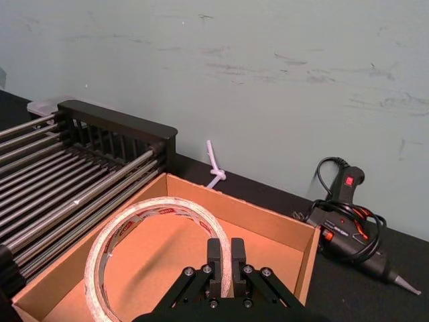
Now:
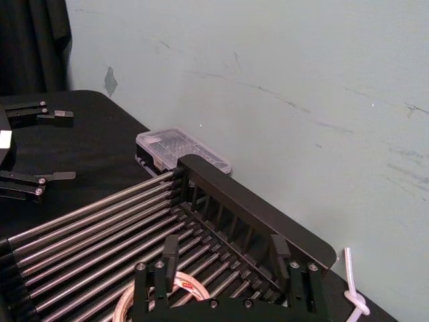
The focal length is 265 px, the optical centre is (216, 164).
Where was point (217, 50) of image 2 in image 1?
[75, 13]
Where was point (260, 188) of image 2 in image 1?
hidden
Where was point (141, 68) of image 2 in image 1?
[22, 50]
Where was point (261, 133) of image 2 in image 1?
[128, 74]
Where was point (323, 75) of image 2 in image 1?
[149, 10]
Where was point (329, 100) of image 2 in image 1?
[159, 29]
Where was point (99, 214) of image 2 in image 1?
out of view
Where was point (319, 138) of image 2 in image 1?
[163, 61]
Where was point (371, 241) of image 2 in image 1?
[218, 128]
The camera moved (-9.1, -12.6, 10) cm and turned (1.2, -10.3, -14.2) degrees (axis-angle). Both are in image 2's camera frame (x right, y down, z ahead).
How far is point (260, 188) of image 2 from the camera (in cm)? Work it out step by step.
In image 1: hidden, so can't triangulate
Depth ≈ 40.6 cm
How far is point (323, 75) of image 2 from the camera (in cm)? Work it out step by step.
In image 1: (149, 10)
Lens distortion: small
Corrected for the turn = (149, 10) rotated by (-1.2, 10.3, 14.2) degrees = (236, 14)
Shift in x = 236 − 323 = -87 px
Pixels from centre = 236 − 216 = 20 px
Depth = (focal length × move right − pixels from centre × move ahead) ÷ shift = (265 × (-9.1) − 20 × 10) ÷ (-87) = (-2411.5 − 200) ÷ (-87) = -2611.5 ÷ (-87) = 30.0 cm
